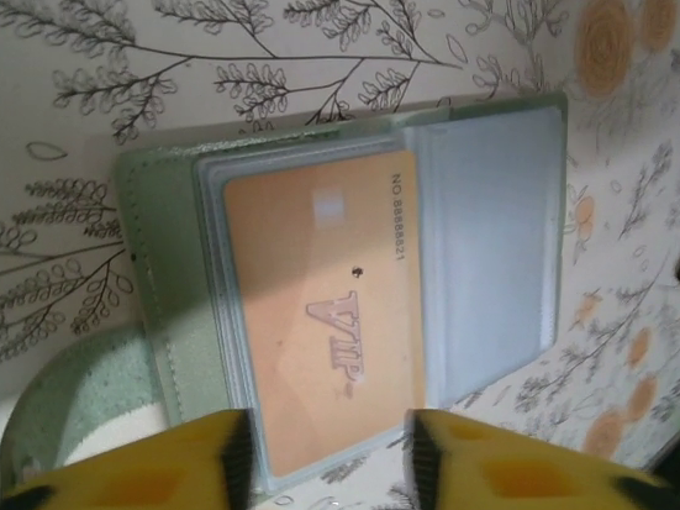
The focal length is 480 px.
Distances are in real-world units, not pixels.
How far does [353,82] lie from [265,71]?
26 mm

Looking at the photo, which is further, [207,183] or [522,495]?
[207,183]

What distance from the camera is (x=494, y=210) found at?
6.73 inches

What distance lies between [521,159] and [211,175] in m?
0.12

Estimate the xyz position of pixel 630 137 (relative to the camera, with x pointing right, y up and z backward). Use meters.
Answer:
(0.128, 0.052, -0.215)

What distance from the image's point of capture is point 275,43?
11.8cm

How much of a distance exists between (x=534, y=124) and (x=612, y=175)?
63 millimetres

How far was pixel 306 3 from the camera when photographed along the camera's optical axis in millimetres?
120

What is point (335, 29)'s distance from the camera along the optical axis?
4.95 inches

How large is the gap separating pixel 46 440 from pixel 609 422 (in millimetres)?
271

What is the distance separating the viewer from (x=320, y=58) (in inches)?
4.93

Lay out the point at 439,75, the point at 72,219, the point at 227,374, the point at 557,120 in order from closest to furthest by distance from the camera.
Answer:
the point at 72,219 < the point at 227,374 < the point at 439,75 < the point at 557,120

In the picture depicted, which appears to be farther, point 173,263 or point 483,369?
point 483,369

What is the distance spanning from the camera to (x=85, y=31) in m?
0.10

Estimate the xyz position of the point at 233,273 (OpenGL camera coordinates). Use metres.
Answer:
(-0.026, -0.005, -0.118)

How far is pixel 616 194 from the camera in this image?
0.720ft

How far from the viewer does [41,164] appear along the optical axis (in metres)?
0.10

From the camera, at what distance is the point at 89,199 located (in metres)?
0.10

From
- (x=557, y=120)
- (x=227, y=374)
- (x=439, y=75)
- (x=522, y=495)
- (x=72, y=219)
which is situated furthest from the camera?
(x=557, y=120)

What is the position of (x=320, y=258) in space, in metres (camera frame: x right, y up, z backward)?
(-0.005, -0.001, -0.130)

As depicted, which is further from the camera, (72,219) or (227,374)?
(227,374)

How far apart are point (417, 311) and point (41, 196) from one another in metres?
0.11

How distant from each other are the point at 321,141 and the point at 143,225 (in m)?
0.05
